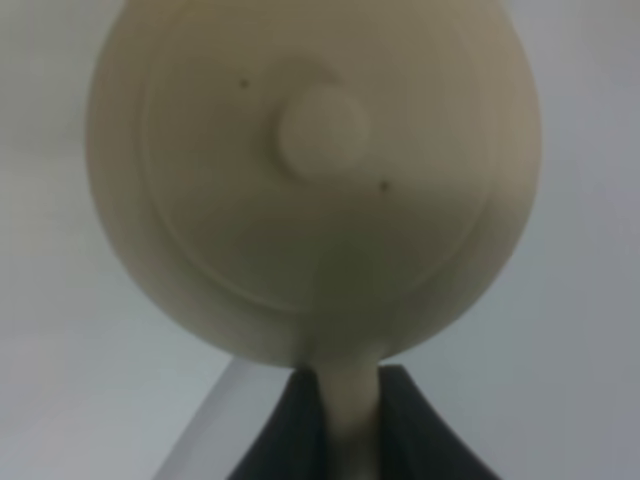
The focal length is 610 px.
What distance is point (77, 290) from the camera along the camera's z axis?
0.266 meters

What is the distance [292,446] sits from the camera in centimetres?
8.8

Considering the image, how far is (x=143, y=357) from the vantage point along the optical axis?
0.338m

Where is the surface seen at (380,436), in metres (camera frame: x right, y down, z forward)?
(0.010, 0.034, 0.105)

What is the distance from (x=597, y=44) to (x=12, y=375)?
0.316m

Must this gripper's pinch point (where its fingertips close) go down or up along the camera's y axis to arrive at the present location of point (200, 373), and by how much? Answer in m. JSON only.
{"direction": "down", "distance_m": 0.055}

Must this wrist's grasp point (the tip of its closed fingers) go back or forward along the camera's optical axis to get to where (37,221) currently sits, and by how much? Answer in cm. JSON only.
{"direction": "forward", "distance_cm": 10.4}

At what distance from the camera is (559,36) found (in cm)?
30.5

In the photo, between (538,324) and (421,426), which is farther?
(538,324)

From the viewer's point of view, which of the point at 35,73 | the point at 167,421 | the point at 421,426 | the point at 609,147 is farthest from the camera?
the point at 167,421

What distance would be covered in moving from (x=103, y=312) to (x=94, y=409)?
84 mm

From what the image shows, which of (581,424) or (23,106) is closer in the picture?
(23,106)

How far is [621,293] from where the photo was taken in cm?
31.7

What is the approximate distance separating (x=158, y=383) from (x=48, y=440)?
0.213ft

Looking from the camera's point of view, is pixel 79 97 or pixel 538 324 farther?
pixel 538 324

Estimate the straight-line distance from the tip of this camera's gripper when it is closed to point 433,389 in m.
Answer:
0.279

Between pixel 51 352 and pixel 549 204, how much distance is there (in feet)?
0.835

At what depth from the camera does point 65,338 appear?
28.5 cm

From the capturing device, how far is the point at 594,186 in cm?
30.5

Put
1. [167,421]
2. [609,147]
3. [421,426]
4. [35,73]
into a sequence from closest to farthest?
1. [421,426]
2. [35,73]
3. [609,147]
4. [167,421]

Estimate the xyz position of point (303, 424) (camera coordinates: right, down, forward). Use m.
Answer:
(-0.003, 0.028, 0.094)

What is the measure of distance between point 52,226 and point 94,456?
0.205 meters

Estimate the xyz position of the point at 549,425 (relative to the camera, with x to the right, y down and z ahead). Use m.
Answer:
(0.142, 0.115, 0.384)

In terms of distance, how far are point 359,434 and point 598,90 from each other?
0.839 ft

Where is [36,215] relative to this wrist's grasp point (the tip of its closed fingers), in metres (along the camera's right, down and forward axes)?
(-0.105, -0.039, 0.101)

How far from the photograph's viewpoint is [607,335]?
0.334 metres

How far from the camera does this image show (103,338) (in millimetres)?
304
